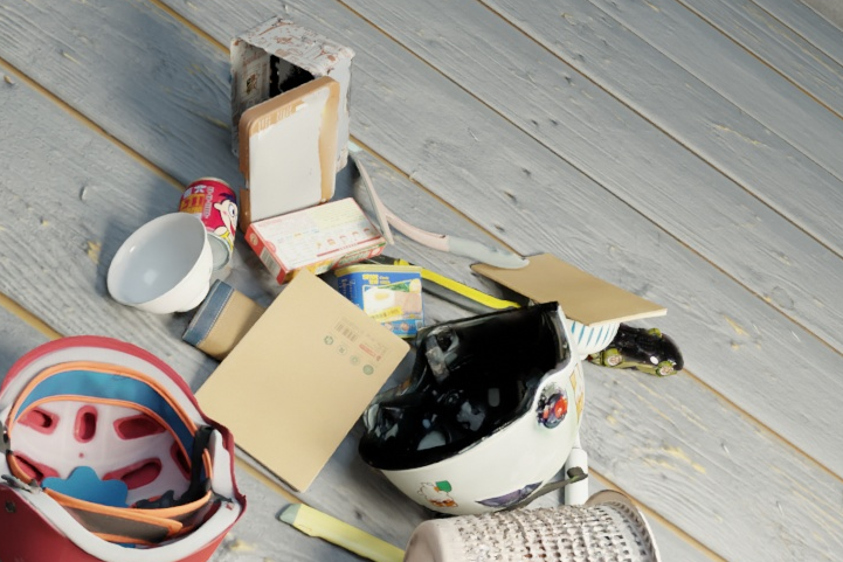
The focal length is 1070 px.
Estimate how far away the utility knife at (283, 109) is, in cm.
143.7
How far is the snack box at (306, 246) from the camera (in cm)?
124.3
